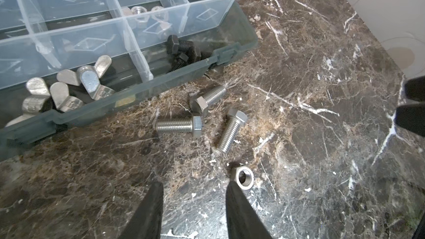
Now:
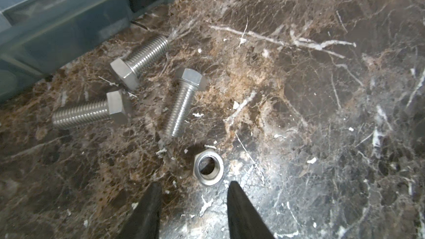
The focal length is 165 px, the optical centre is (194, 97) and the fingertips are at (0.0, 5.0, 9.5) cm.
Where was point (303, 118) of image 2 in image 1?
[303, 158]
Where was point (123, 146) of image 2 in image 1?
[190, 152]
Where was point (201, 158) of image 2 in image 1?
[240, 171]
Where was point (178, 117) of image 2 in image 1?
[228, 140]
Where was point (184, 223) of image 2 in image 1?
[223, 215]
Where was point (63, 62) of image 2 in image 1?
[163, 91]
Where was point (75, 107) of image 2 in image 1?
[171, 121]
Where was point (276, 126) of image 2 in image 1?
[285, 160]
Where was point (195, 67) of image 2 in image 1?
[237, 109]
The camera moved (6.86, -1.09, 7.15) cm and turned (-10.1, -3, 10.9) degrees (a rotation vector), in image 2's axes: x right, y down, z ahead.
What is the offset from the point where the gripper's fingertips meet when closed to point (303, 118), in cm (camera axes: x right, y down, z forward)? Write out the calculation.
Match in image 1: (303, 158)
Lens distortion: small
With the camera's turn undone = (303, 158) rotated by (10.1, 3, -10.9) degrees = (318, 106)
Parallax in x = 318 - 303 = 15 px
Pixels from centre = 318 - 194 = 124 px
Depth = (focal length * move right - pixels from centre * move ahead) / parallax = (165 * 6.86 - 124 * 7.15) / 15 = (1131.9 - 886.6) / 15 = 245.3 / 15 = 16.4 cm
Right of the camera ~ 10.9 cm
Down from the camera ~ 1.9 cm
Offset = (right, down, depth) - fingertips = (10.9, 1.9, 16.4) - (0.0, 5.0, 9.5) = (10.9, -3.1, 6.9) cm
Between the fingers? no
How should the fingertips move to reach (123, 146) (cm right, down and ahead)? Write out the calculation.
Match in image 1: (190, 152)
Lens distortion: small
With the camera's turn undone = (190, 152) rotated by (10.1, 3, -10.9) degrees = (206, 120)
Parallax in x = 206 - 123 = 83 px
Pixels from centre = 206 - 194 = 12 px
Depth = (focal length * move right - pixels from centre * move ahead) / parallax = (165 * 6.86 - 12 * 7.15) / 83 = (1131.9 - 85.8) / 83 = 1046.1 / 83 = 12.6 cm
Right of the camera ~ -5.3 cm
Down from the camera ~ 3.5 cm
Offset = (right, down, depth) - fingertips = (-5.3, 3.5, 12.6) - (0.0, 5.0, 9.5) = (-5.3, -1.5, 3.1) cm
Between the fingers? no
